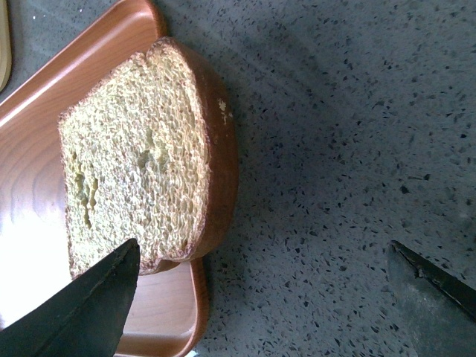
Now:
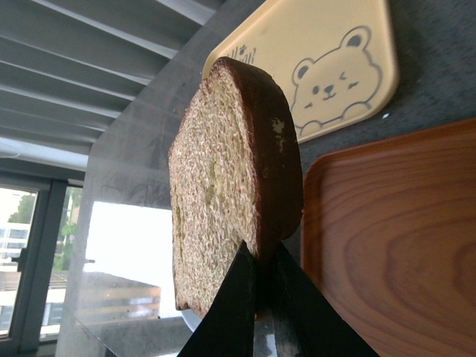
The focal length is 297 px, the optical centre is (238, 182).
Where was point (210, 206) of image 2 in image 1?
moved
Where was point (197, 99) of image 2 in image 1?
moved
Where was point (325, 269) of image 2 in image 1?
out of view
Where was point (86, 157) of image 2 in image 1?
out of view
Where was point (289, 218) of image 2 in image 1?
on the gripper
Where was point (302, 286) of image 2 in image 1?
on the gripper
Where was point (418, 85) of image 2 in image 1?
[17, 67]
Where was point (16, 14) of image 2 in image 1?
out of view
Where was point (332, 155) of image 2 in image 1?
out of view
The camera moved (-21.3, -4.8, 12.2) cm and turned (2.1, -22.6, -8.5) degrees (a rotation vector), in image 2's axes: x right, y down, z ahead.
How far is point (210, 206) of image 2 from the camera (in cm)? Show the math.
In image 1: it moved, so can't triangulate
Depth ≈ 13.3 cm
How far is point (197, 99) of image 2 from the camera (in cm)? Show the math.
In image 1: it moved, so can't triangulate
Depth ≈ 14.8 cm
